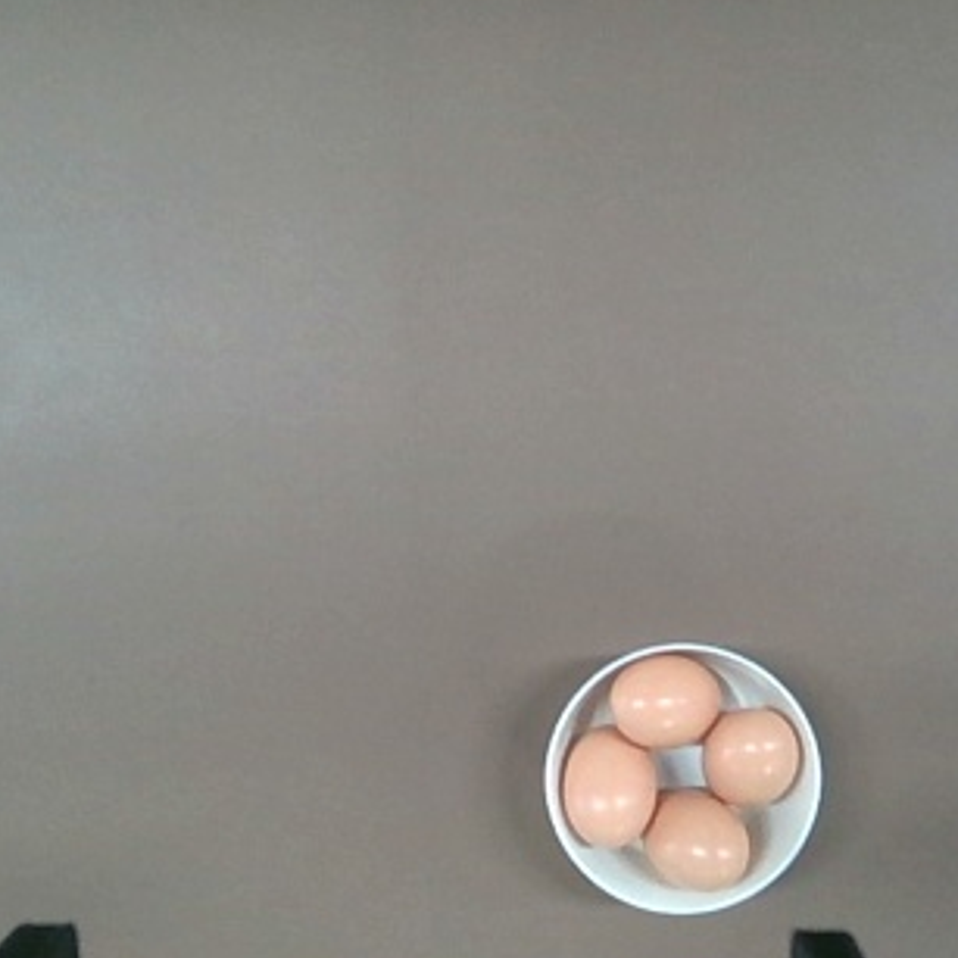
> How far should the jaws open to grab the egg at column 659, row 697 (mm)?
48 mm
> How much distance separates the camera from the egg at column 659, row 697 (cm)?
51.7 cm
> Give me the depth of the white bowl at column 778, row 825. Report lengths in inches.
20.9 in
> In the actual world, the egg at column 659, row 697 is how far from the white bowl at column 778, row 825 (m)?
0.081 m
